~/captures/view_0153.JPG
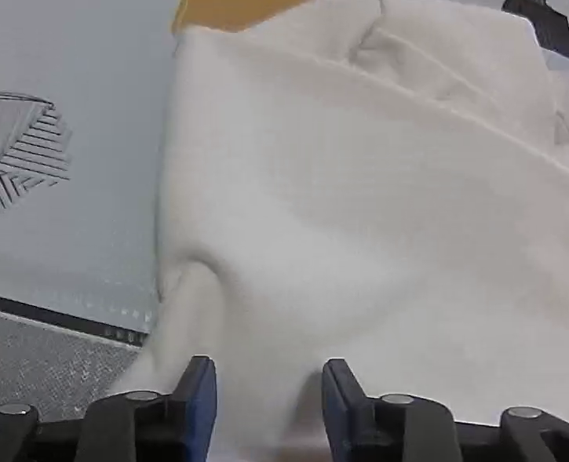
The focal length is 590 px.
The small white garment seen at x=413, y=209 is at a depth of 0.179 meters.
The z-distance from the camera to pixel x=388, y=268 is 0.173 meters.
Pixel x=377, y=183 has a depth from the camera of 0.180 meters.
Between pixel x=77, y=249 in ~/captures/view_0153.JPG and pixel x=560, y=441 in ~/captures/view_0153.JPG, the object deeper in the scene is pixel x=77, y=249 in ~/captures/view_0153.JPG.
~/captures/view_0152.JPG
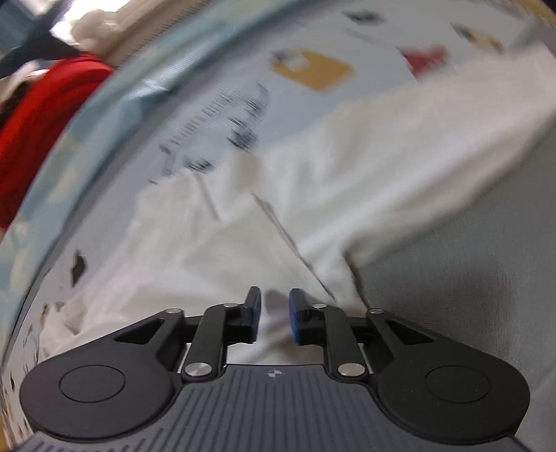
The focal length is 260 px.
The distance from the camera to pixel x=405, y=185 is 0.181 meters.
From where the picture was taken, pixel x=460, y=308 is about 0.135 meters away.
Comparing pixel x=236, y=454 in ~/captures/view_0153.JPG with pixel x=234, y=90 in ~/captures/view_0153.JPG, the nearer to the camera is pixel x=236, y=454 in ~/captures/view_0153.JPG.
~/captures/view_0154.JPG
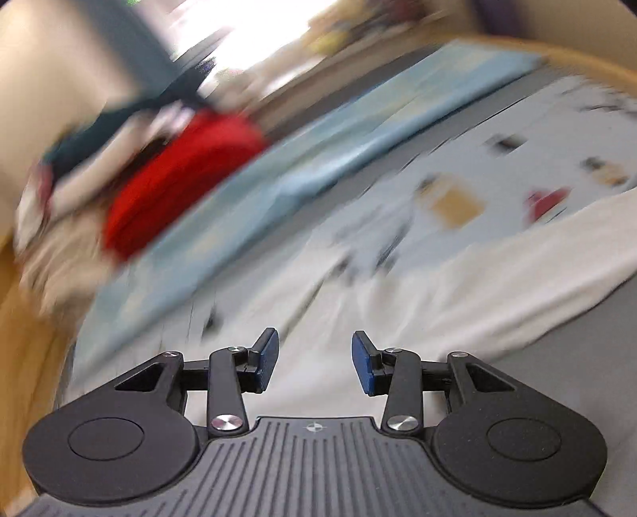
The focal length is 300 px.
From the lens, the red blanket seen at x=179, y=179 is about 0.693 meters away.
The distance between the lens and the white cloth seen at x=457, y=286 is 0.305 meters.
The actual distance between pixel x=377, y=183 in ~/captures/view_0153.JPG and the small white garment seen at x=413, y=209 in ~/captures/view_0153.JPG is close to 0.014 meters.
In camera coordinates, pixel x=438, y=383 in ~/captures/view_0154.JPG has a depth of 0.084 meters.
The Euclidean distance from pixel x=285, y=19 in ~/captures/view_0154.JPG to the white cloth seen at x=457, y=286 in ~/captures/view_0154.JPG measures 2.047 meters.
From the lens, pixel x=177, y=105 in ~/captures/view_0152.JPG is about 0.379 meters away.
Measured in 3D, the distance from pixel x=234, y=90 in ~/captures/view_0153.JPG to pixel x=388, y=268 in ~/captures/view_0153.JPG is 0.073 meters.
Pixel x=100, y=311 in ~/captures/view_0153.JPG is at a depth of 0.186 meters.
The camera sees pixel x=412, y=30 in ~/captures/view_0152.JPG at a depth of 0.249 meters.
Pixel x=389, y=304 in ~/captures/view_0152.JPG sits 0.158 meters from the camera.
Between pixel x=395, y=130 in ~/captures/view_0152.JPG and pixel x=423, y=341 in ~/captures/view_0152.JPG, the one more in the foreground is pixel x=423, y=341 in ~/captures/view_0152.JPG.
